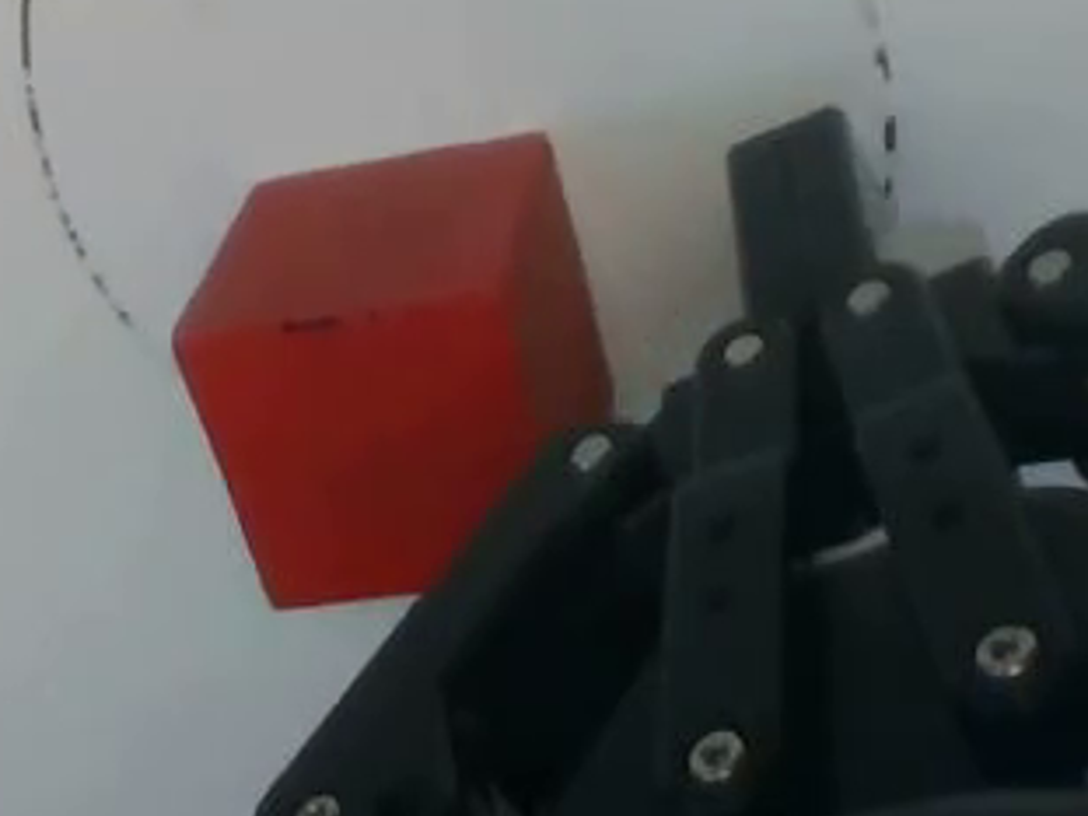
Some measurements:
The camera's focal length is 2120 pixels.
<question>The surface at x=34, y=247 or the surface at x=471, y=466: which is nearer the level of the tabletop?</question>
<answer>The surface at x=34, y=247.</answer>
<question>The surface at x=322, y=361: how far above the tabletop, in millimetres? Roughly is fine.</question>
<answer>52 millimetres.</answer>
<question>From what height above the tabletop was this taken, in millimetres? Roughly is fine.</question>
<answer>291 millimetres.</answer>
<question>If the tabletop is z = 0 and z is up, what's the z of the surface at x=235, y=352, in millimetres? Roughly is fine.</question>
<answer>51 millimetres.</answer>
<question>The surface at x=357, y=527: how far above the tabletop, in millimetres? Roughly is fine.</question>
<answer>53 millimetres.</answer>
